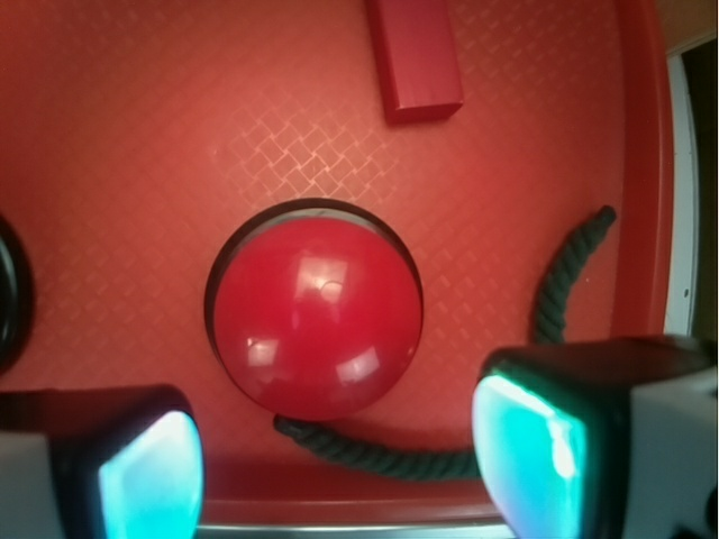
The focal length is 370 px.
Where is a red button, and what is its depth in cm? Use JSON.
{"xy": [316, 326], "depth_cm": 11.5}
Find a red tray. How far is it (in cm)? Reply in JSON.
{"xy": [161, 120], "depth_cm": 14.1}
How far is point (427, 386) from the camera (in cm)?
15.8
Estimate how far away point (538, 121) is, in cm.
15.4
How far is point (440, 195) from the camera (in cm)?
15.2
